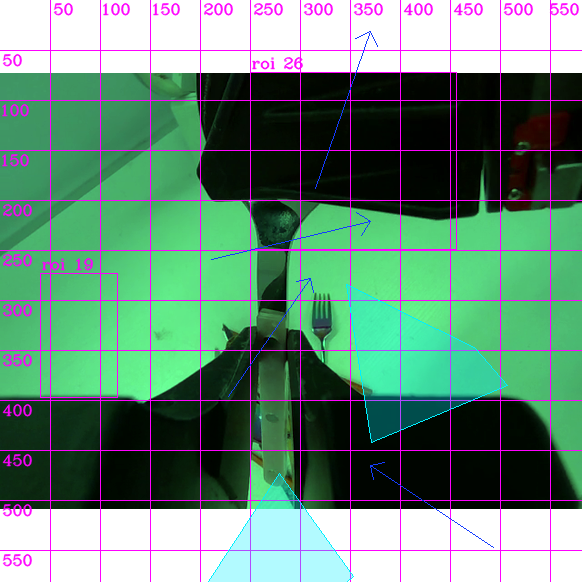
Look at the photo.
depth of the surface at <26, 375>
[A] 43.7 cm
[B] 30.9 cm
A
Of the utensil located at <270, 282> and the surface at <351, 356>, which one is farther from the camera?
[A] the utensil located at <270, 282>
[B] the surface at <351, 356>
B
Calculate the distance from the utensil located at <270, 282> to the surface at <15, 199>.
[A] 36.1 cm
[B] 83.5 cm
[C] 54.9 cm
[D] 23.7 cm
C
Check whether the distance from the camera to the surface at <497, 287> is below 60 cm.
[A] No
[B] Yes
B
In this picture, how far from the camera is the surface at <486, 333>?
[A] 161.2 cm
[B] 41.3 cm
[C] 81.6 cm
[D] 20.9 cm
B
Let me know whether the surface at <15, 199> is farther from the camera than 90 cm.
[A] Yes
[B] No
B
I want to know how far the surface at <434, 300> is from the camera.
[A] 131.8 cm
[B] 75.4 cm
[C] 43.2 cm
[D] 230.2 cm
C
